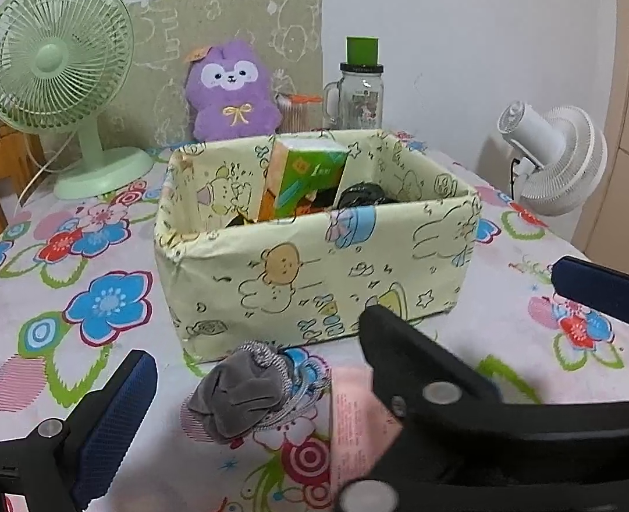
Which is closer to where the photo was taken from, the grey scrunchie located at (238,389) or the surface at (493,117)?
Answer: grey scrunchie located at (238,389)
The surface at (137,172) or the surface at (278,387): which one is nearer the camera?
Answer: surface at (278,387)
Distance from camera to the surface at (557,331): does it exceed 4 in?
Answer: yes
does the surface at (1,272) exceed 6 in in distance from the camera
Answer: yes
